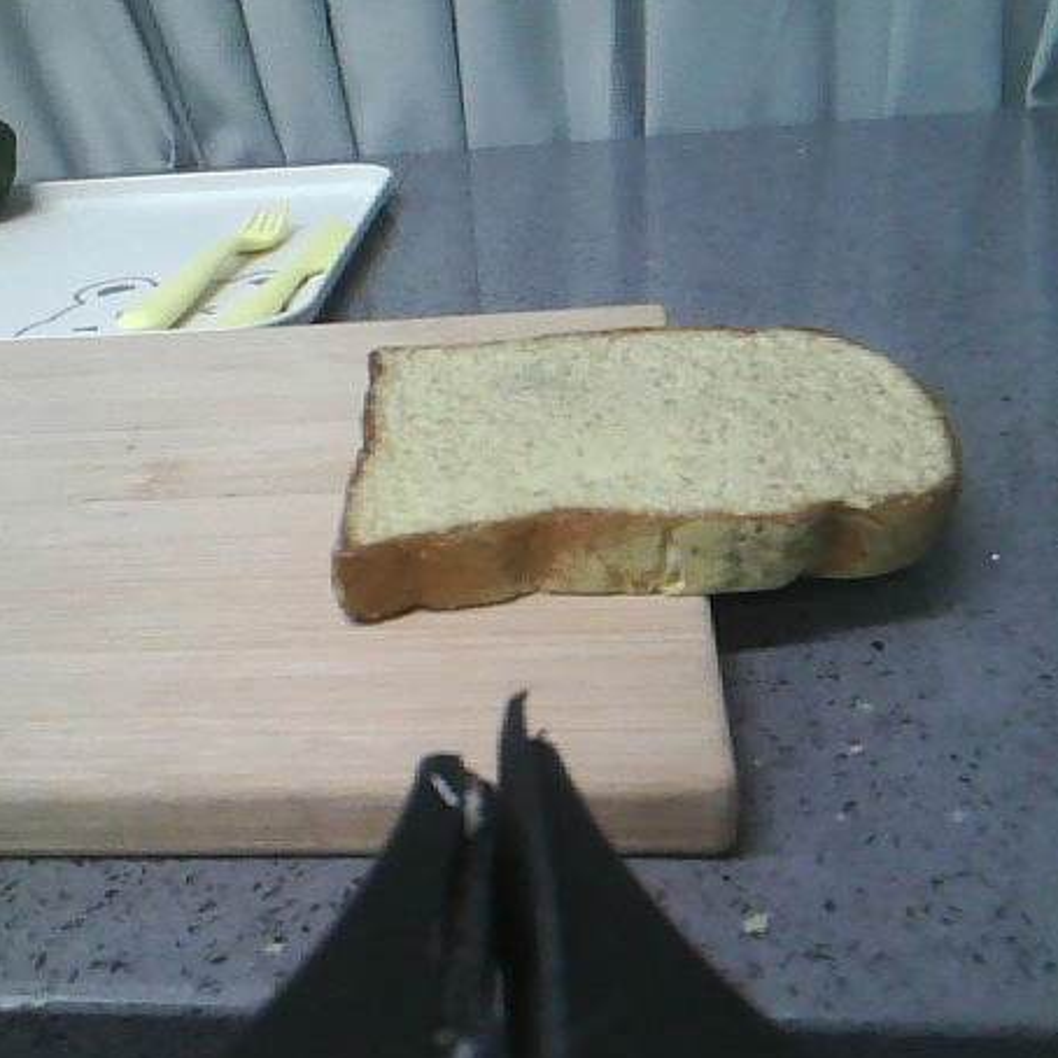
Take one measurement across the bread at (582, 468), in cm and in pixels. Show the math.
Real size ≈ 14.1 cm
Opposite edges: (347, 487), (951, 439)
Size in the image = √((951 − 347)² + (487 − 439)²) = 606 px
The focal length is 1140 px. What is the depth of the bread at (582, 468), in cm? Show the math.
Distance from the camera = focal length × real size / size in the image = 1140 × 14.1 / 606 = 26.5 cm
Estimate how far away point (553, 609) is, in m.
0.247
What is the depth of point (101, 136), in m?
0.760
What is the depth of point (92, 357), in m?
0.401
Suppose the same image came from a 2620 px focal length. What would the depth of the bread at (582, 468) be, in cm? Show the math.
Distance from the camera = focal length × real size / size in the image = 2620 × 14.1 / 606 = 61.0 cm
